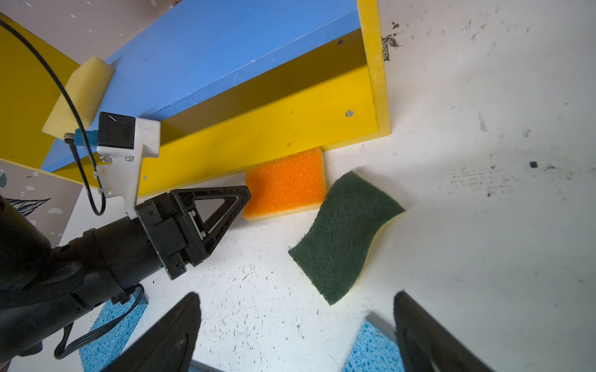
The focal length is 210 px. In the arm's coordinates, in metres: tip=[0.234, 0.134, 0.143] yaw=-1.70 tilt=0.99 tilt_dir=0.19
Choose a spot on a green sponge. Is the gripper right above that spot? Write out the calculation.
Green sponge: pixel (330, 253)
Spot straight below the gripper: (356, 297)
Gap right in the picture ≈ -0.018 m
Gap up in the picture ≈ 0.037 m
Picture right, in the arm's axes = (cos(yaw), sin(yaw)) = (cos(-1.70), sin(-1.70)) = (-0.129, -0.992)
Picture up, in the arm's axes = (-sin(yaw), cos(yaw)) = (0.992, -0.129)
Move = gap right × picture right + gap up × picture up = -0.018 × (-0.129, -0.992) + 0.037 × (0.992, -0.129) = (0.039, 0.013) m
New position = tip + move = (0.234, 0.134) + (0.039, 0.013) = (0.273, 0.147) m
Distance to move = √(0.039² + 0.013²) = 0.041 m
Lined up (within 0.02 m)? 0.041 ≥ 0.02, so no
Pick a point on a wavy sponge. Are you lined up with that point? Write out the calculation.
Wavy sponge: pixel (90, 79)
Spot straight below the gripper: (356, 297)
Gap right in the picture ≈ -0.313 m
Gap up in the picture ≈ 0.258 m
Picture right, in the arm's axes = (cos(yaw), sin(yaw)) = (cos(-1.70), sin(-1.70)) = (-0.129, -0.992)
Picture up, in the arm's axes = (-sin(yaw), cos(yaw)) = (0.992, -0.129)
Move = gap right × picture right + gap up × picture up = -0.313 × (-0.129, -0.992) + 0.258 × (0.992, -0.129) = (0.296, 0.277) m
New position = tip + move = (0.234, 0.134) + (0.296, 0.277) = (0.530, 0.411) m
Distance to move = √(0.296² + 0.277²) = 0.405 m
Lined up (within 0.02 m)? 0.405 ≥ 0.02, so no
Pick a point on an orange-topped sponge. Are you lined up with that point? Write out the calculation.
Orange-topped sponge: pixel (286, 185)
Spot straight below the gripper: (356, 297)
Gap right in the picture ≈ -0.070 m
Gap up in the picture ≈ 0.118 m
Picture right, in the arm's axes = (cos(yaw), sin(yaw)) = (cos(-1.70), sin(-1.70)) = (-0.129, -0.992)
Picture up, in the arm's axes = (-sin(yaw), cos(yaw)) = (0.992, -0.129)
Move = gap right × picture right + gap up × picture up = -0.070 × (-0.129, -0.992) + 0.118 × (0.992, -0.129) = (0.126, 0.054) m
New position = tip + move = (0.234, 0.134) + (0.126, 0.054) = (0.360, 0.188) m
Distance to move = √(0.126² + 0.054²) = 0.137 m
Lined up (within 0.02 m)? 0.137 ≥ 0.02, so no
